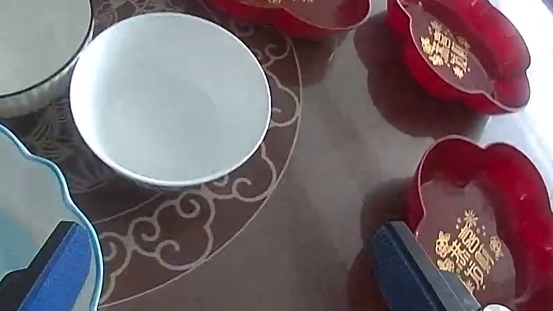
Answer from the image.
the plain white bowl at (170, 100) grip opening (centimeters): 11.4
sensor-to-plain white bowl at (170, 100) distance (centimeters): 27.3
